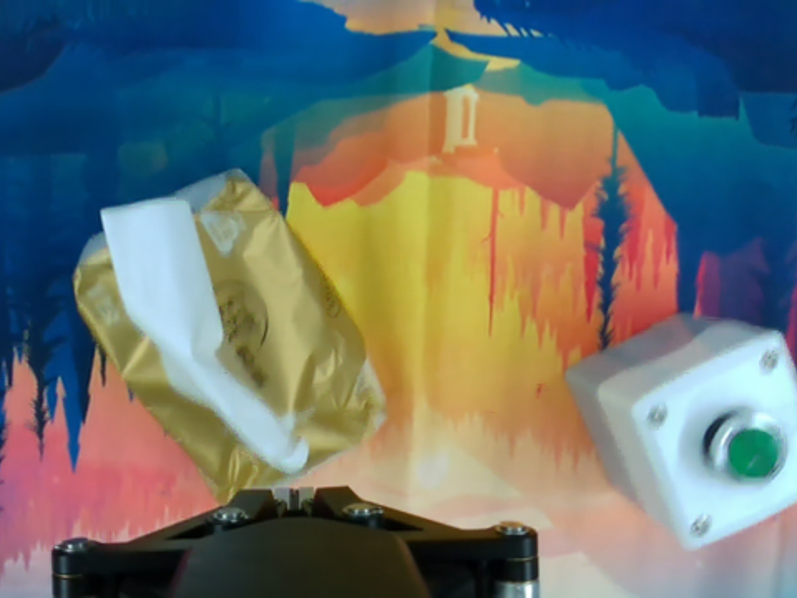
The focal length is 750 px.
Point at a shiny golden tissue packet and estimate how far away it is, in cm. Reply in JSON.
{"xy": [291, 349], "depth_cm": 31.4}
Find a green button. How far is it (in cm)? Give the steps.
Pixel: (752, 446)
Endpoints: (728, 453), (779, 453)
Size in the image = 779 - 728 = 51 px
Real size ≈ 2.1 cm
Distance from the camera = focal length × real size / size in the image = 750 × 2.1 / 51 = 30.9 cm
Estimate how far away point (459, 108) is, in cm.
35.8
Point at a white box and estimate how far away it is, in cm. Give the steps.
Pixel: (701, 371)
Endpoints: (660, 324), (748, 527)
Size in the image = √((748 - 660)² + (527 - 324)²) = 221 px
Real size ≈ 9.8 cm
Distance from the camera = focal length × real size / size in the image = 750 × 9.8 / 221 = 33.3 cm
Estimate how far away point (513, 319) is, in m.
0.375
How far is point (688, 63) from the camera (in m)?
0.364
